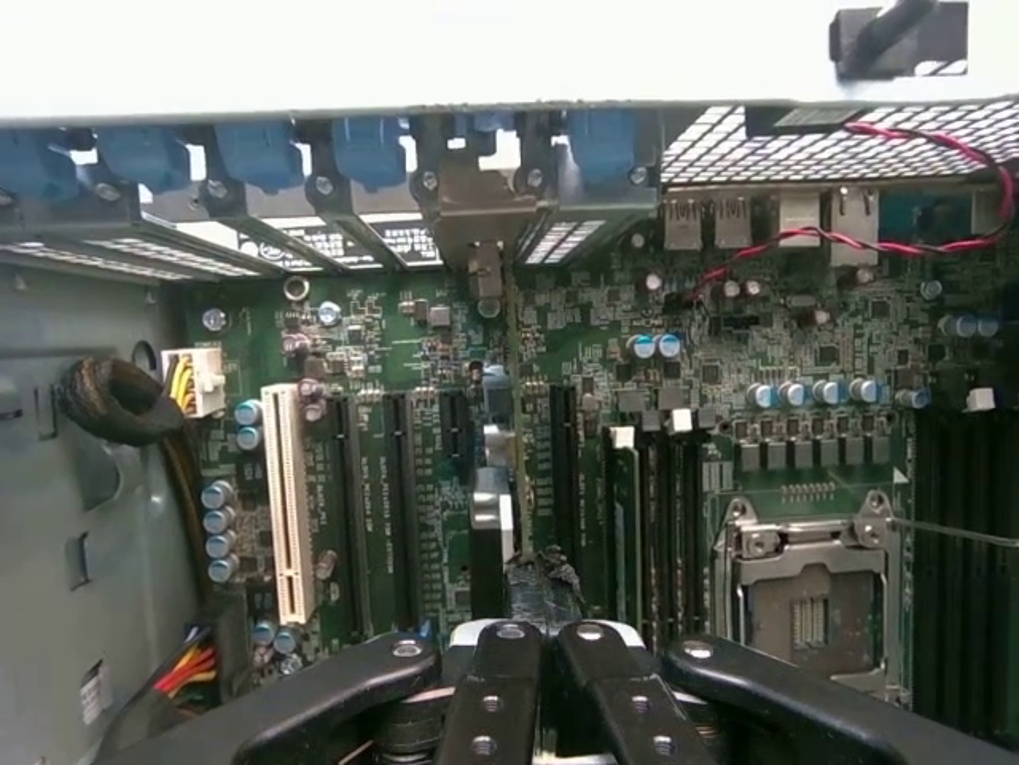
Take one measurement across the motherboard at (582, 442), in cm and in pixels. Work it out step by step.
Real size: about 27.4 cm
Endpoints: (199, 428), (915, 455)
Apparent size = sqrt((915 - 199)^2 + (455 - 428)^2) = 717 px
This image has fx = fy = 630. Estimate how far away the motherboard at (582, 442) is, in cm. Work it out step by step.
Distance = focal length * real size / apparent size = 630 * 27.4 / 717 = 24.1 cm
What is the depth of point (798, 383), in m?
0.233
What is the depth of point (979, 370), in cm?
24.1
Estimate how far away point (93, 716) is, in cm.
17.5
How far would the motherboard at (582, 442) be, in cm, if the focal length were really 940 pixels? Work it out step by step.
Distance = focal length * real size / apparent size = 940 * 27.4 / 717 = 35.9 cm
